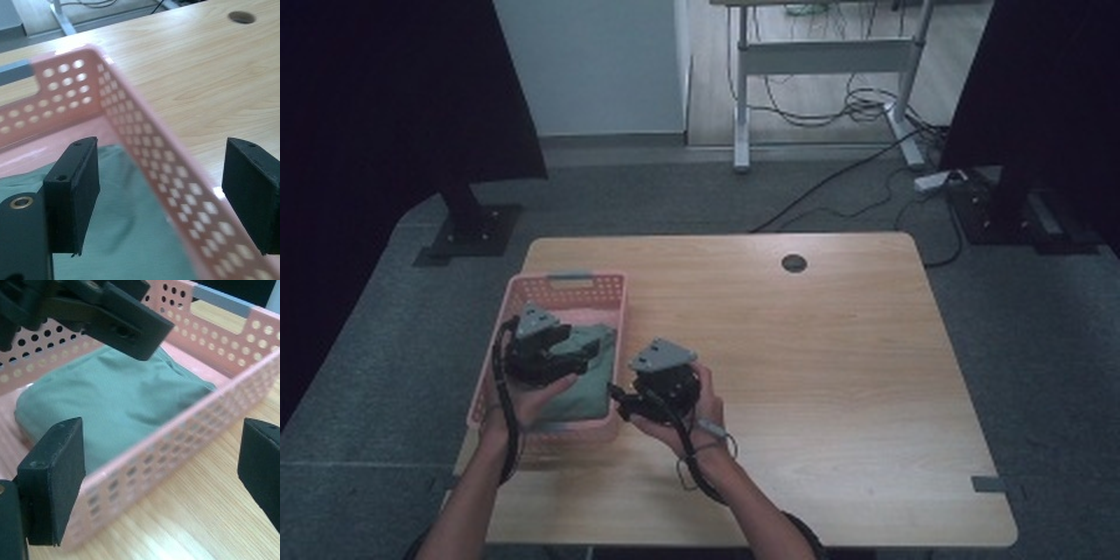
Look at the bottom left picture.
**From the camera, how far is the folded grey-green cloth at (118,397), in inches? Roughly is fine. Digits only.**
11

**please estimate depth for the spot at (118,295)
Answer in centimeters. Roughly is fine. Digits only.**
11

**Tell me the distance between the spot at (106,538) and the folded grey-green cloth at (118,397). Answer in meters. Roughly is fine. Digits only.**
0.14

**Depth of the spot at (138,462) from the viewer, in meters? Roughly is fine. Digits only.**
0.17

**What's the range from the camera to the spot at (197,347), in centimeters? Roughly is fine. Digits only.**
36

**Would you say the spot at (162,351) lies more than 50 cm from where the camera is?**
No.

